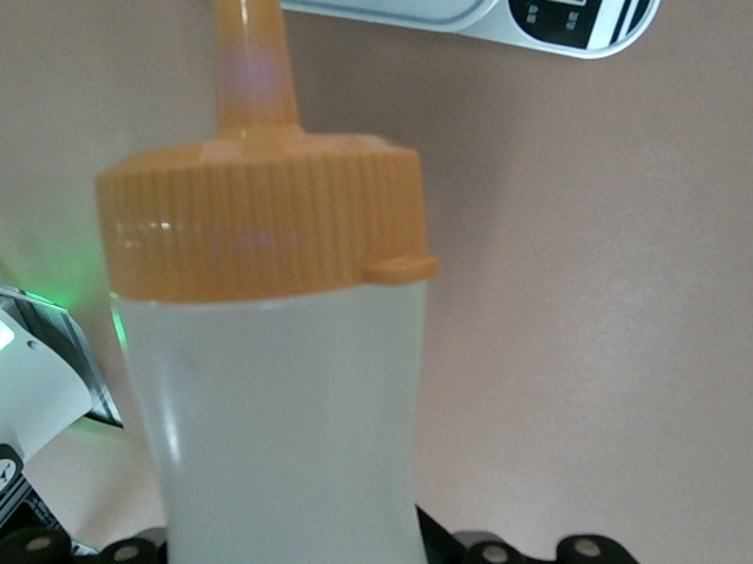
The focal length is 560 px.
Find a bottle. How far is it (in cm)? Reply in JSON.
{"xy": [271, 265], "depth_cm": 7.5}
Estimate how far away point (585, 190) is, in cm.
26.2
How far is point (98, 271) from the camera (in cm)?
44.0
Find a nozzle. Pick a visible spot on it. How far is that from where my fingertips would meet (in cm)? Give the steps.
Where the fingertips would meet: at (332, 498), depth ≈ 16.4 cm
Nozzle: at (255, 88), depth ≈ 25.2 cm
Ahead = object depth − fingertip depth = 25.2 − 16.4 = 8.8 cm
Right of the fingertips ≈ -4.1 cm
Down from the fingertips ≈ -15.4 cm
Distance = √(ahead² + right² + down²) = √(8.8² + (-4.1)² + (-15.4)²) = 18.2 cm
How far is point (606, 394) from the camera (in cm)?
34.2
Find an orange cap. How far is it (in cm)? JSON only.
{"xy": [268, 210], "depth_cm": 7.4}
